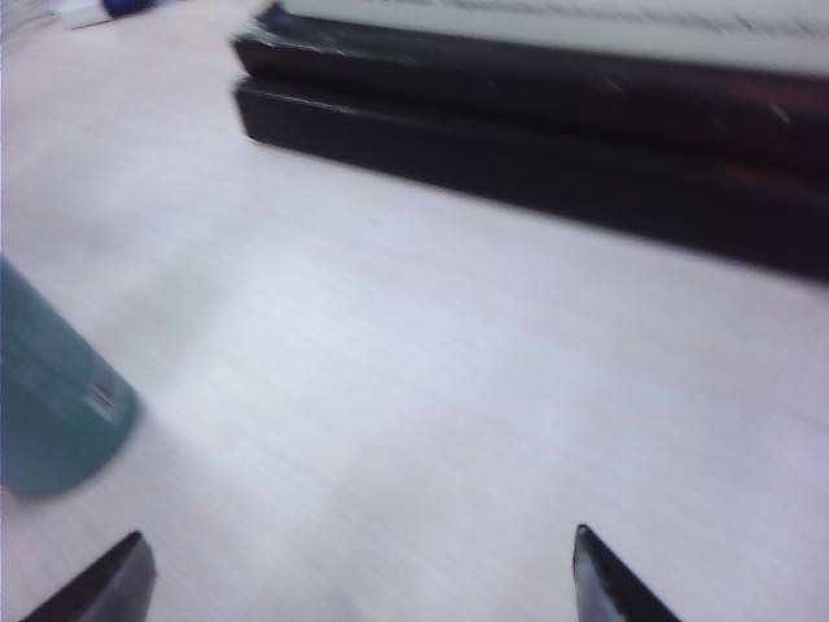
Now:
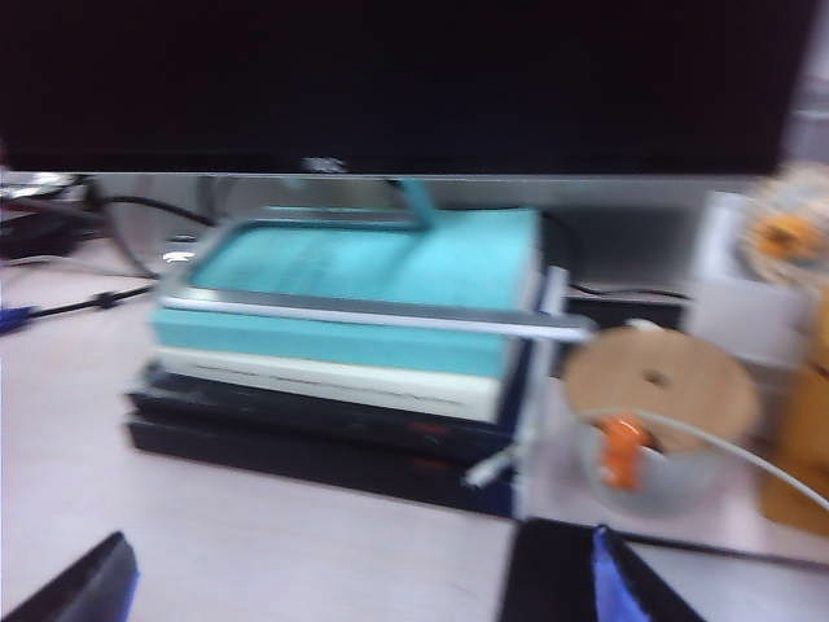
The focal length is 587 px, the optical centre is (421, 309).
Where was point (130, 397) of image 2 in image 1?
[235, 47]
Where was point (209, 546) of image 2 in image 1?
[333, 274]
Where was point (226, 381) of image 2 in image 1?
[376, 22]
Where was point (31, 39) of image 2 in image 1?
out of view
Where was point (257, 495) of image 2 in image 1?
[413, 215]
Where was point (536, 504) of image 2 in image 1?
out of view
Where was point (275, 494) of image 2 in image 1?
[441, 216]
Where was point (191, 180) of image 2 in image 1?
out of view
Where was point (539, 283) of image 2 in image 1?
out of view
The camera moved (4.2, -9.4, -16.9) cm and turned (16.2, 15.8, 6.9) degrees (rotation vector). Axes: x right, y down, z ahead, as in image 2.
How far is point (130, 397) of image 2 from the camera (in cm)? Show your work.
Same point in image 1: (235, 47)
Lens distortion: small
Corrected for the turn = (235, 47) rotated by (-16.2, -15.8, -6.9) degrees = (35, 241)
Shift in y = 241 - 397 = -156 px
Pixels from centre = 241 - 309 = -68 px
Depth = (focal length × move down - pixels from centre × move ahead) / shift = (587 × (-9.4) - (-68) × (-16.9)) / (-156) = (-5517.8 - 1149.2) / (-156) = -6667 / (-156) = 42.7 cm
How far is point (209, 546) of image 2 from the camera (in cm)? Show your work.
Same point in image 1: (333, 274)
Lens distortion: small
Corrected for the turn = (333, 274) rotated by (-16.2, -15.8, -6.9) degrees = (156, 470)
Shift in y = 470 - 546 = -76 px
Pixels from centre = 470 - 309 = 161 px
Depth = (focal length × move down - pixels from centre × move ahead) / shift = (587 × (-9.4) - 161 × (-16.9)) / (-76) = (-5517.8 - (-2720.9)) / (-76) = -2796.9 / (-76) = 36.8 cm
